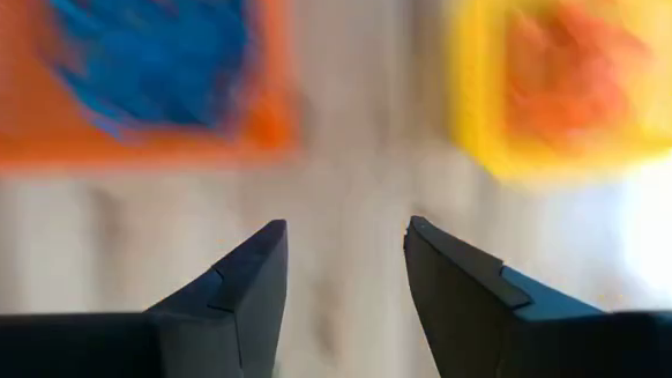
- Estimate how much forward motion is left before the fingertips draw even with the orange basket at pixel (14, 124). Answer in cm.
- The orange basket at pixel (14, 124) is 8.8 centimeters ahead.
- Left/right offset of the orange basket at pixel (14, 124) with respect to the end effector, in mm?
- About 163 millimeters to the left, I think.
